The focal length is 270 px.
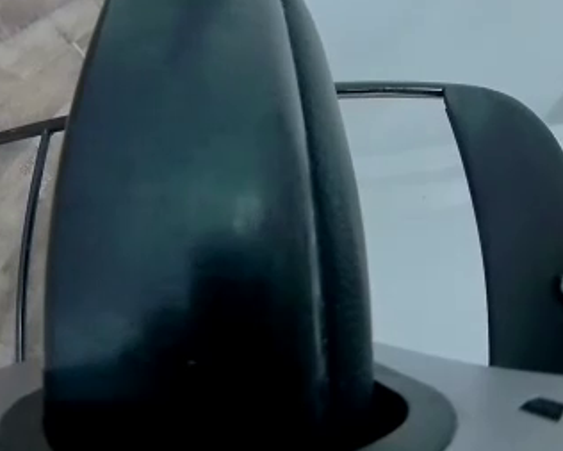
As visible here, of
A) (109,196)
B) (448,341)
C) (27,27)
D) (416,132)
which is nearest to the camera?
(109,196)

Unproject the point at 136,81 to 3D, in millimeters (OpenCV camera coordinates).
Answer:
(-49, -51, 76)

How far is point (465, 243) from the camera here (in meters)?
0.839

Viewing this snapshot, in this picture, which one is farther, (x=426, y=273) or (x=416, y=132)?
(x=416, y=132)

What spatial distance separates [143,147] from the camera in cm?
7.3

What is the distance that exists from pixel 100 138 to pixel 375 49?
3.808 feet

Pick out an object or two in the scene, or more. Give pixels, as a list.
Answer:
- backrest [521, 232]
- seat [189, 218]

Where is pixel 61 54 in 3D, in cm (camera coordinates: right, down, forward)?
(-52.5, -42.7, 44.6)

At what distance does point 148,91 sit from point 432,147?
1.099m

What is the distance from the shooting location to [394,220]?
0.922 m

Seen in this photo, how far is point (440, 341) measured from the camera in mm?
820

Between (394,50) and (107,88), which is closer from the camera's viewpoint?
(107,88)

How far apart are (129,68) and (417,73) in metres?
1.249

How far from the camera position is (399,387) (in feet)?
0.271

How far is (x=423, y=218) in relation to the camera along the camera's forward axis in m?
0.899

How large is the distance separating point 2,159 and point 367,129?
1.294 meters

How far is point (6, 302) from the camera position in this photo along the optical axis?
32.6cm

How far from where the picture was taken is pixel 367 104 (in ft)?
3.651
